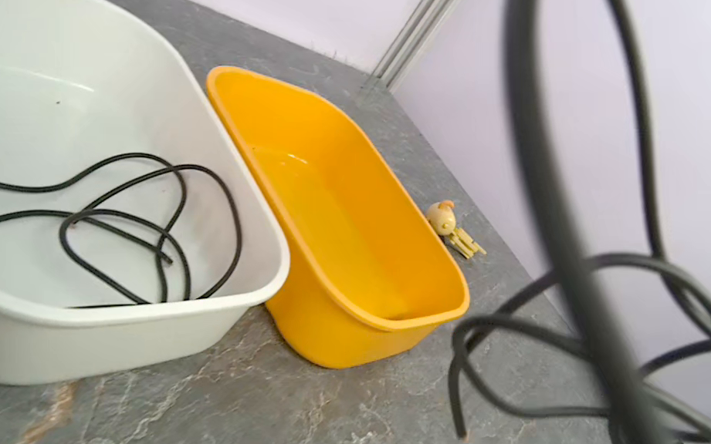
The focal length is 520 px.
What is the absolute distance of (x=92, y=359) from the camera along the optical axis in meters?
0.247

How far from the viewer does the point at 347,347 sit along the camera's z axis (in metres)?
0.339

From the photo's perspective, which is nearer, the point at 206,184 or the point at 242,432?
the point at 242,432

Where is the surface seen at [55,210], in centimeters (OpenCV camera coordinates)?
(-16.5, -0.5, 32.6)

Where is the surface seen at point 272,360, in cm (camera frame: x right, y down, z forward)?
(-5.0, 8.4, 34.3)

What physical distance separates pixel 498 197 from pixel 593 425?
366 millimetres

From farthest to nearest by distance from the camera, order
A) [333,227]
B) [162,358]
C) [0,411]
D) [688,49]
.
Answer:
[688,49]
[333,227]
[162,358]
[0,411]

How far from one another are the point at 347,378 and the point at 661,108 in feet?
1.881

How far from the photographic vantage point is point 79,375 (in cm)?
25.6

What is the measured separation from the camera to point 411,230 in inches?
18.21

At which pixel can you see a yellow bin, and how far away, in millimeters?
[350, 228], 500 millimeters

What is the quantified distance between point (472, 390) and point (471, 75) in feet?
1.804

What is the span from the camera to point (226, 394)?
306mm

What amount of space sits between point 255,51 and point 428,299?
380 millimetres

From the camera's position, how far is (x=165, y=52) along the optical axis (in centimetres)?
39.8

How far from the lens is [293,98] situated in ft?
1.603

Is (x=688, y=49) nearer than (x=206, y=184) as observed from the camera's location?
No

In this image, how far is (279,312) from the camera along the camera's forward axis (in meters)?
0.352
